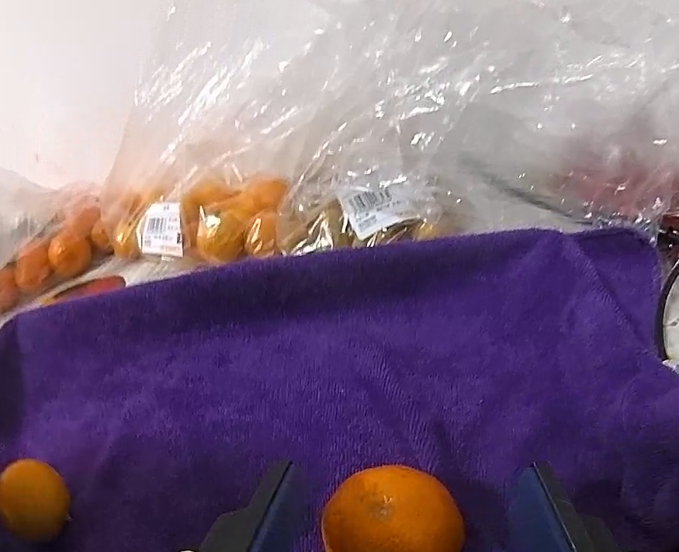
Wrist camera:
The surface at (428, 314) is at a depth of 8.5in.
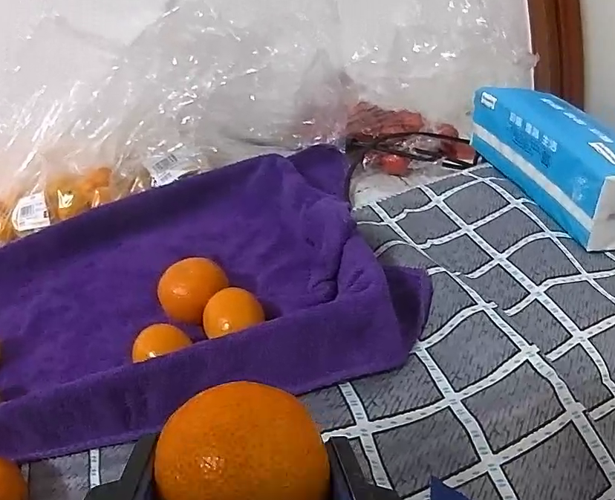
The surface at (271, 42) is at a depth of 13.2in.
